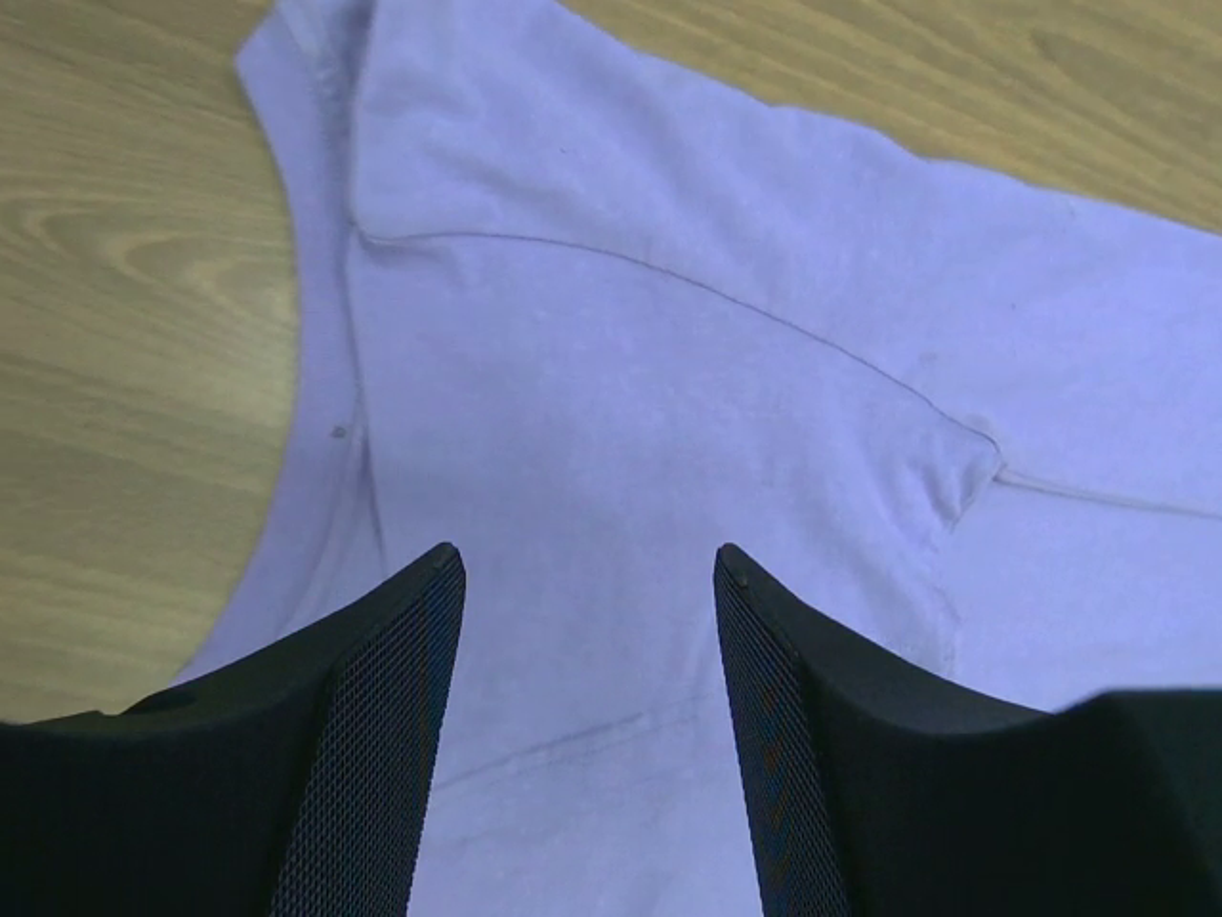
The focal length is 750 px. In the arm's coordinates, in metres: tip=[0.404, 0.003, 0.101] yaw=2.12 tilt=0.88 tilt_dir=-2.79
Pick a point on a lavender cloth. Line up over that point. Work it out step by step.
Lavender cloth: at (638, 316)
Where the gripper would land: (531, 521)
Error right in the image ≈ 0.034 m
Error up in the image ≈ 0.066 m
Image right, in the arm's axes = (cos(yaw), sin(yaw)) = (cos(2.12), sin(2.12)) = (-0.522, 0.853)
Image up, in the arm's axes = (-sin(yaw), cos(yaw)) = (-0.853, -0.522)
Move = error right * image right + error up * image up = 0.034 * (-0.522, 0.853) + 0.066 * (-0.853, -0.522) = (-0.074, -0.005) m
Target = tip + move = (0.404, 0.003) + (-0.074, -0.005) = (0.330, -0.002) m
Distance to move = sqrt((-0.074)^2 + (-0.005)^2) = 0.074 m
Lined up before moving (within 0.02 m)? 0.074 >= 0.02, so no
